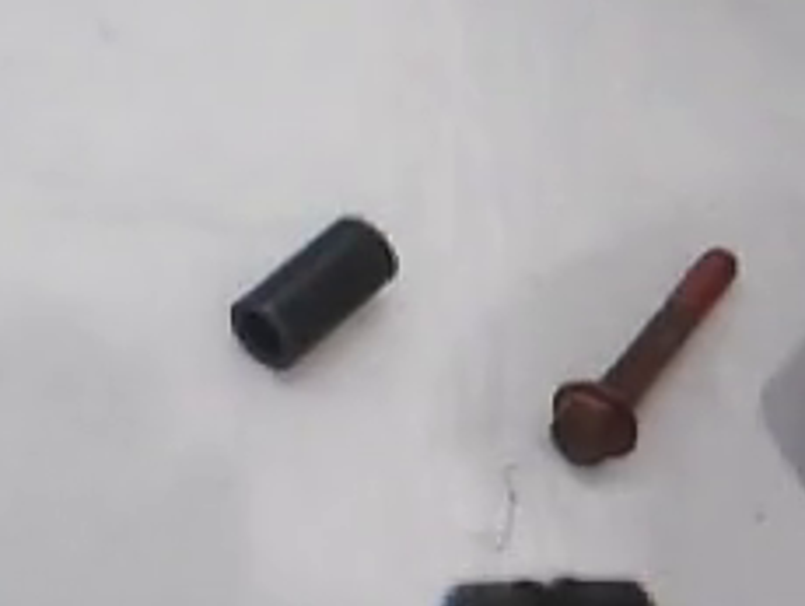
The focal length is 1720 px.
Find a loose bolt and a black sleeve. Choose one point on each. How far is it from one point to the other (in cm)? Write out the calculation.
Loose bolt: at (649, 359), depth ≈ 38.5 cm
Black sleeve: at (320, 288), depth ≈ 35.2 cm
Offset in the image plane ≈ 7.1 cm
Depth offset = 38.5 - 35.2 = 3.3 cm
Total distance = √(offset in the image plane² + depth offset²) = √(7.1² + 3.3²) = 7.8 cm
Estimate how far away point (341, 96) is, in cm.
39.7
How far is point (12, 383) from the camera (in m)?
0.330
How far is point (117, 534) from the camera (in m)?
0.324
